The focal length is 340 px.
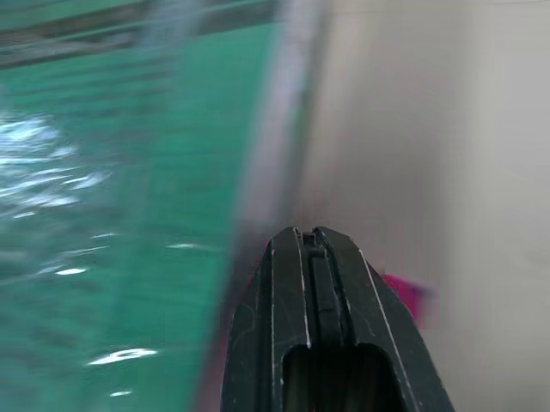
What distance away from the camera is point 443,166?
0.13 meters

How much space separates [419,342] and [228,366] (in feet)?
0.11

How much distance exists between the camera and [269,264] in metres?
0.07

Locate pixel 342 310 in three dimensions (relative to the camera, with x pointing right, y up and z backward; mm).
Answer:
(13, -20, -63)

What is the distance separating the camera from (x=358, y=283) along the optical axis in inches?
2.61

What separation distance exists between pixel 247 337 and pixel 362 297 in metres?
0.02

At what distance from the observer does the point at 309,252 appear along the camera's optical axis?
75 millimetres

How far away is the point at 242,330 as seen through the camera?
0.06 metres

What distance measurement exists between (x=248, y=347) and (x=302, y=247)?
0.03 meters

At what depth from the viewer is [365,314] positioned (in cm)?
6.1

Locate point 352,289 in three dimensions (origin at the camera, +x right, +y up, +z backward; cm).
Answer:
(1.6, -1.6, -6.5)

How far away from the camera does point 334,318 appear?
61 mm

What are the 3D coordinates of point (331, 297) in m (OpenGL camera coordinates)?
(0.012, -0.017, -0.064)

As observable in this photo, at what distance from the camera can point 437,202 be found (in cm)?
12.9

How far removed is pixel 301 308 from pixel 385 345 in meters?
0.01

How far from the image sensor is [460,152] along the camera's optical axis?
5.31 inches
